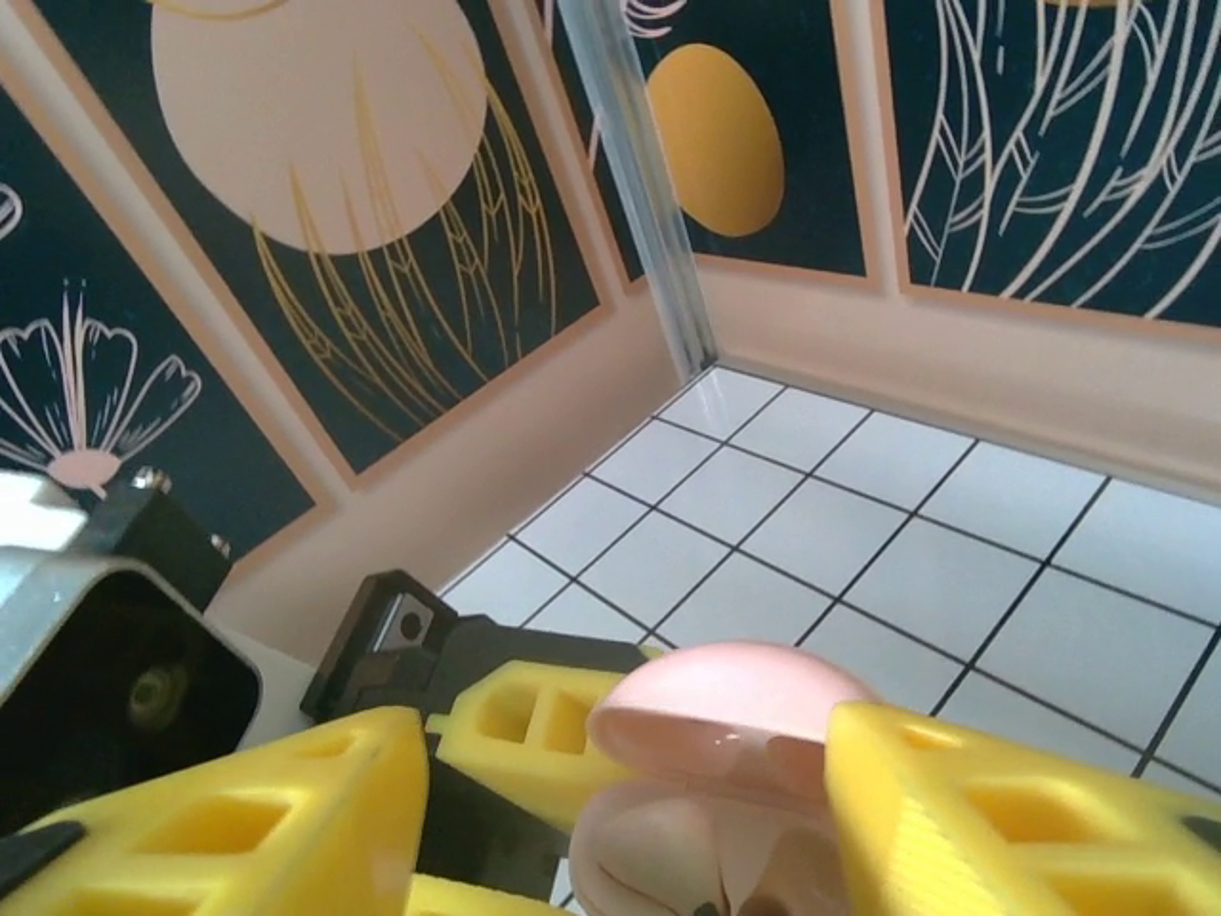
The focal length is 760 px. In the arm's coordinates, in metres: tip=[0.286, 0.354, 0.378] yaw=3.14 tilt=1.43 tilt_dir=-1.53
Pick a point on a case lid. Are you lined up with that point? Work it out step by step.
Case lid: pixel (735, 710)
Spot straight below the gripper: (677, 839)
Error right in the picture ~ 0.013 m
Error up in the picture ~ 0.006 m
Picture right, in the arm's axes = (cos(yaw), sin(yaw)) = (cos(3.14), sin(3.14)) = (-1.000, 0.002)
Picture up, in the arm's axes = (-sin(yaw), cos(yaw)) = (-0.002, -1.000)
Move = error right * picture right + error up * picture up = 0.013 * (-1.000, 0.002) + 0.006 * (-0.002, -1.000) = (-0.013, -0.006) m
Goal = tip + move = (0.286, 0.354) + (-0.013, -0.006) = (0.273, 0.348) m
Distance to move = sqrt((-0.013)**2 + (-0.006)**2) = 0.014 m
Lined up (within 0.02 m)? 0.014 < 0.02, so yes
